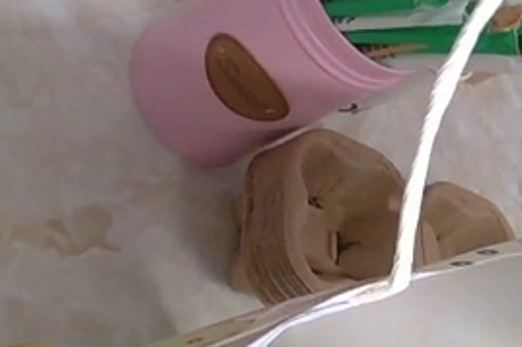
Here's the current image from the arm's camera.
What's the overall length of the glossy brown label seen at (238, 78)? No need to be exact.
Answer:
approximately 2 inches
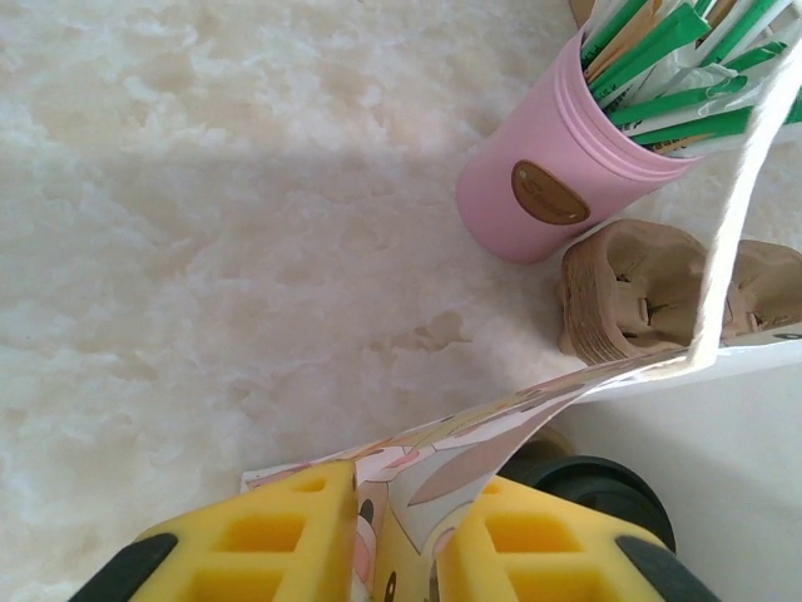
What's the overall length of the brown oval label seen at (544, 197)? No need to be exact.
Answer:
approximately 2 inches
